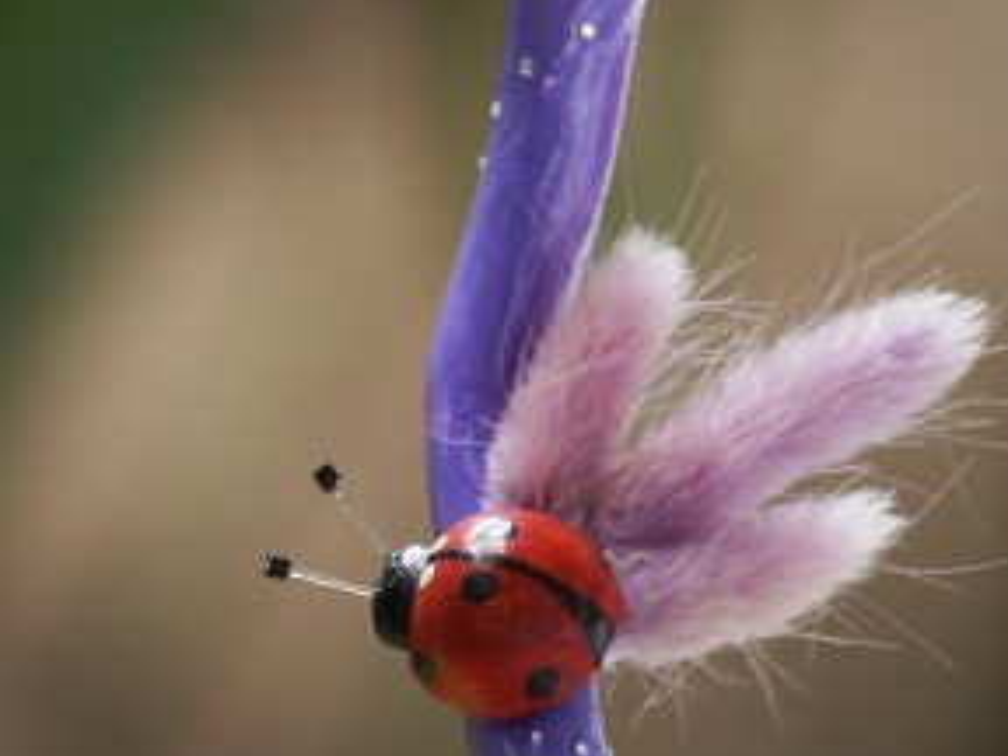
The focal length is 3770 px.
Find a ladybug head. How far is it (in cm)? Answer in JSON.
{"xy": [397, 596], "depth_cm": 32.1}
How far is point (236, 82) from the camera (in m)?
0.381
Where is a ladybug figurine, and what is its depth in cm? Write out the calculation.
Location: (491, 607)
Opposite edges: (271, 554), (610, 638)
Span in the image = √((610 - 271)² + (638 - 554)²) = 349 px
Physical span ≈ 2.9 cm
Depth = focal length · physical span / span in the image = 3770 · 2.9 / 349 = 31.3 cm
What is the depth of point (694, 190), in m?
0.383
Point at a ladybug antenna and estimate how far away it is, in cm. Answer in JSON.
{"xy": [309, 575], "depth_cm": 34.0}
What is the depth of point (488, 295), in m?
0.332
